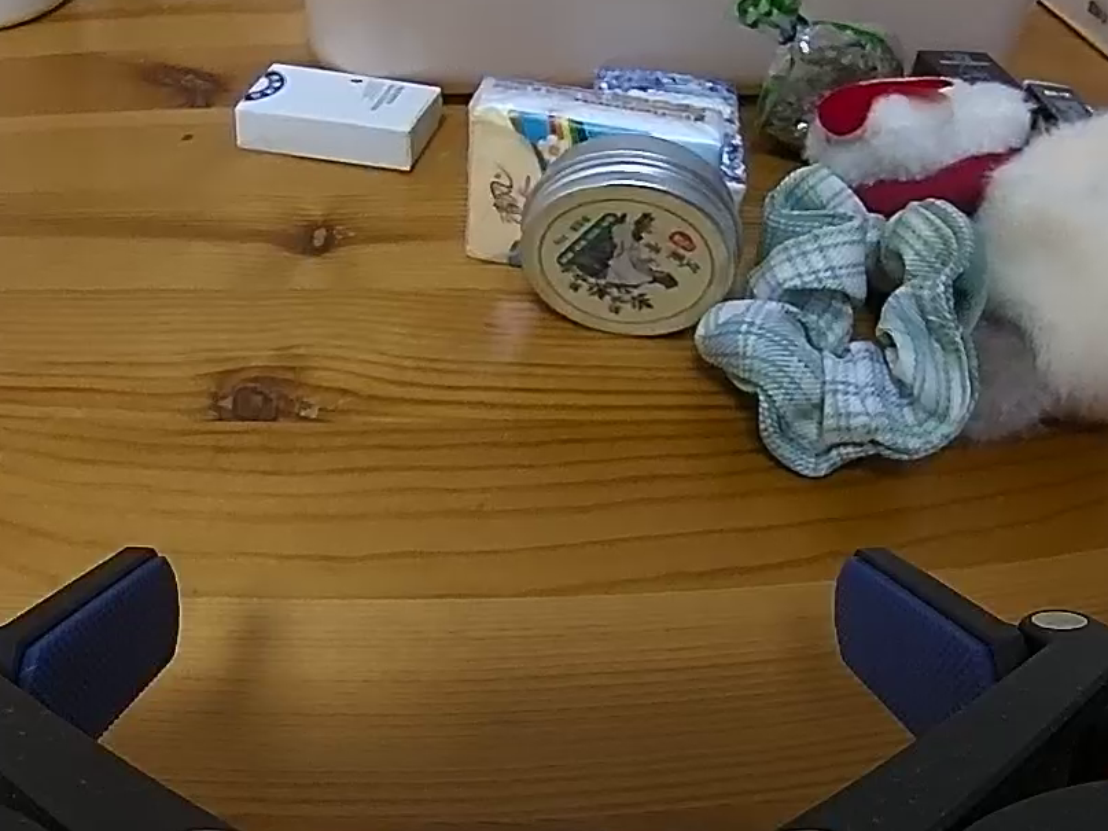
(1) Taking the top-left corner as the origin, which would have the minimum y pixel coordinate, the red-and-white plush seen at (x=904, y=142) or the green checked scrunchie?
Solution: the red-and-white plush
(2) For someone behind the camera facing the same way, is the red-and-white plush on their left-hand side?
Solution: no
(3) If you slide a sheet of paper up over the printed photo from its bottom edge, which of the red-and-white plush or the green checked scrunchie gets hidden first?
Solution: the green checked scrunchie
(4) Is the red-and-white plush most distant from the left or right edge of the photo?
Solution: left
